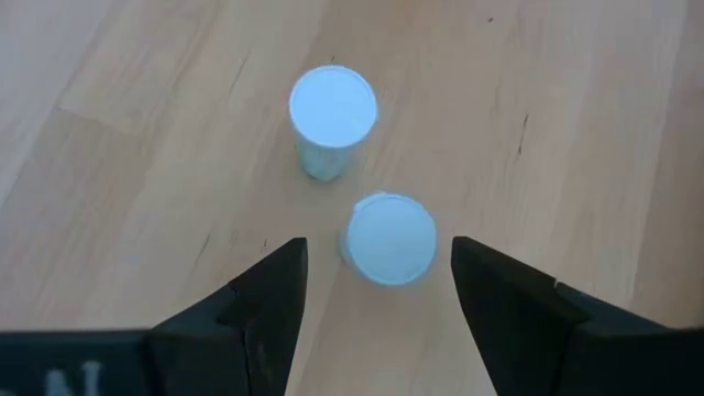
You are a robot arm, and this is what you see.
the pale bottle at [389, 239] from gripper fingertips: 10 millimetres.
